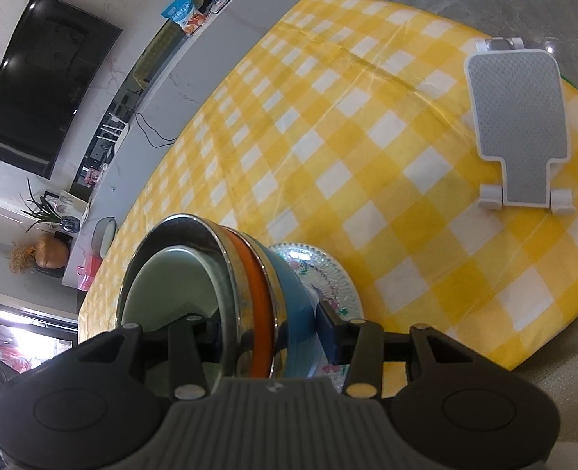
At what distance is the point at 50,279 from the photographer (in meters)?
2.136

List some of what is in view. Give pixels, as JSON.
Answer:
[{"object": "white-framed grey-padded stand", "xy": [520, 120]}]

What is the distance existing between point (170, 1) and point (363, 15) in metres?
1.583

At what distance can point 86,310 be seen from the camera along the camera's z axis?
2.348ft

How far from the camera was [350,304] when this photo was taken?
187 millimetres

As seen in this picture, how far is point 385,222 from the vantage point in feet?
0.668

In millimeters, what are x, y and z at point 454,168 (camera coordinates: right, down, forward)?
(115, -46, 177)

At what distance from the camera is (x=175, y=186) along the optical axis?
465 millimetres

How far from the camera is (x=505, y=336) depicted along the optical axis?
0.127 meters

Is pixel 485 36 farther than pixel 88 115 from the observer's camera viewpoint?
No

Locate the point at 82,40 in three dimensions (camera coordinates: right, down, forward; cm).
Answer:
(-115.0, -110.9, 106.1)

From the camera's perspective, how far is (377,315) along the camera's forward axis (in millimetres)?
187

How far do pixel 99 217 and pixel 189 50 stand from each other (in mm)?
1324

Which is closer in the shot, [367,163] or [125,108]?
[367,163]

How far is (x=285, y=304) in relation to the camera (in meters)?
0.114

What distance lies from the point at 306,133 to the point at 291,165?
0.038 metres

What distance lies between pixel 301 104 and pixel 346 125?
8.0 cm
